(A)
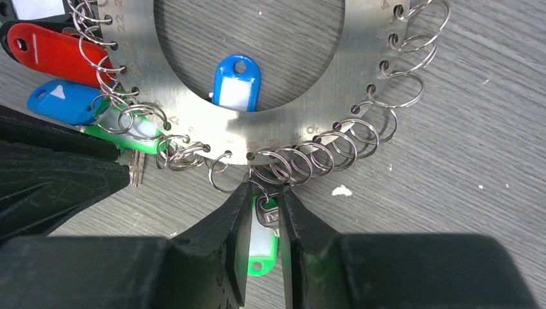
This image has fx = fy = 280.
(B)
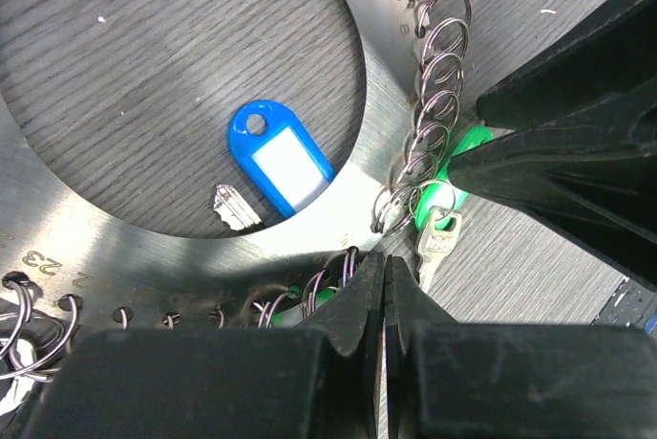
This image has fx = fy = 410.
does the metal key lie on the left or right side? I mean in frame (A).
left
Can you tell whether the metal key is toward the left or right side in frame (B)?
right
